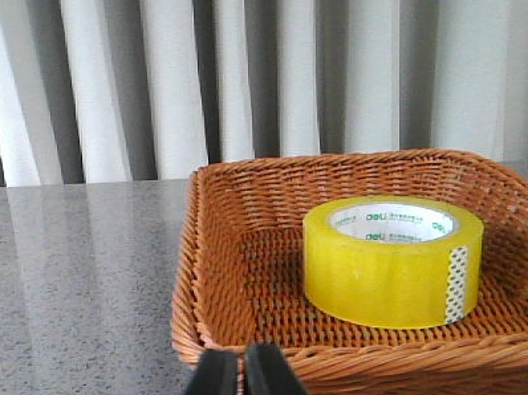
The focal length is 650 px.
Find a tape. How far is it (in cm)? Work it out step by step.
Location: (392, 261)
Opposite edges: (303, 257), (480, 266)
Apparent size = sqrt((480 - 303)^2 + (266 - 257)^2) = 177 px
True size ≈ 10.8 cm
Distance = focal length * true size / apparent size = 650 * 10.8 / 177 = 39.7 cm
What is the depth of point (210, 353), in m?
0.108
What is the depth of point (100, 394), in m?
0.360
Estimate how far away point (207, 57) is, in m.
0.768
